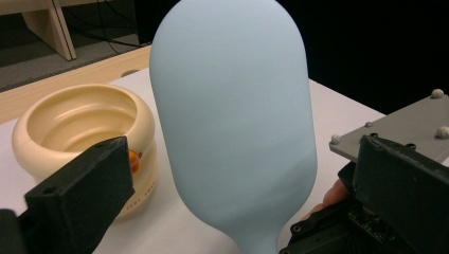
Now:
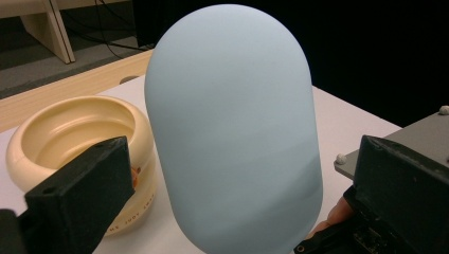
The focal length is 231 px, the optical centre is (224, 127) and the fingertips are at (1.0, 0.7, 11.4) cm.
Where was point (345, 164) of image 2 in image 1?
[340, 144]
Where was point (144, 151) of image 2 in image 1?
[145, 137]
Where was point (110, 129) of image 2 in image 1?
[113, 118]
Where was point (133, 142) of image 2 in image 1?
[134, 129]
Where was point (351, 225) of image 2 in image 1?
[345, 206]
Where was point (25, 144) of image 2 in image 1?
[31, 128]
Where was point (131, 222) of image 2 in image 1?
[133, 208]
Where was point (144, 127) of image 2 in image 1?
[146, 115]
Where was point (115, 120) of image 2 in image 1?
[118, 108]
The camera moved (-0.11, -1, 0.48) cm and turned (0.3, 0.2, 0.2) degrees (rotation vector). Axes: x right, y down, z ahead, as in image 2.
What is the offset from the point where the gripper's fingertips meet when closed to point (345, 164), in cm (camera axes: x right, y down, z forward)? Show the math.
Same point in image 1: (340, 144)
Lens distortion: small
Without the rotation = (340, 144) rotated by (-0.3, -0.2, -0.2) degrees = (339, 145)
Parallax in y = 145 - 164 = -19 px
Pixels from centre = 145 - 127 = 18 px
Depth = (focal length * move down - pixels from centre * move ahead) / parallax = (231 * (-1) - 18 * 0.48) / (-19) = (-231 - 8.64) / (-19) = -239.64 / (-19) = 12.6 cm
Right of the camera = (x - centre x) * depth / focal length = (345 - 224) * 12.6 / 231 = 6.6 cm
Down from the camera = (y - centre y) * depth / focal length = (164 - 127) * 12.6 / 231 = 2.0 cm
Offset = (right, down, depth) - fingertips = (6.6, 2.0, 12.6) - (1.0, 0.7, 11.4) = (5.6, 1.3, 1.2) cm
Between the fingers? no
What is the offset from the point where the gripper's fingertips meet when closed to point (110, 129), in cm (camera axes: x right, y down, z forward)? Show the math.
Same point in image 1: (113, 118)
Lens distortion: small
Without the rotation = (113, 118) rotated by (-0.3, -0.2, -0.2) degrees = (112, 120)
Parallax in y = 120 - 129 = -9 px, too small to triangulate
Depth by eye ≈ 23.7 cm
Right of the camera = (x - centre x) * depth / focal length = (110 - 224) * 23.7 / 231 = -11.7 cm
Down from the camera = (y - centre y) * depth / focal length = (129 - 127) * 23.7 / 231 = 0.2 cm
Offset = (right, down, depth) - fingertips = (-11.7, 0.2, 23.7) - (1.0, 0.7, 11.4) = (-12.7, -0.5, 12.3) cm
Between the fingers? no
